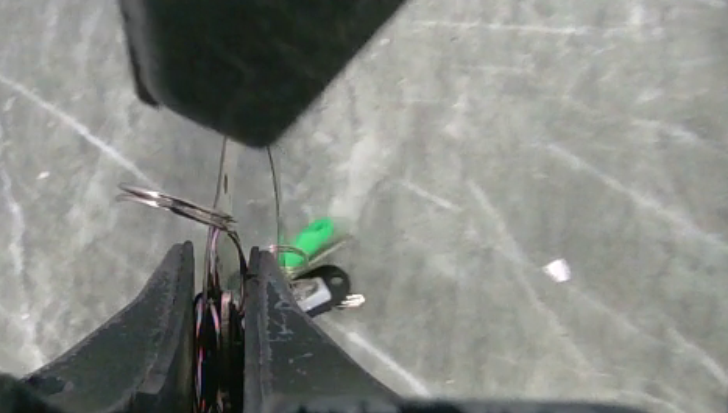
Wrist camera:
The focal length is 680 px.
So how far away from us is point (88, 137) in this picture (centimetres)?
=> 36.3 centimetres
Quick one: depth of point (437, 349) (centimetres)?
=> 31.6 centimetres
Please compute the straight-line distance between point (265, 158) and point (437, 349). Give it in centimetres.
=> 12.7 centimetres
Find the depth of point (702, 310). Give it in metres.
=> 0.309 metres
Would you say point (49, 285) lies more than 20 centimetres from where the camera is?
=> yep
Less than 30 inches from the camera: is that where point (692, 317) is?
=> yep
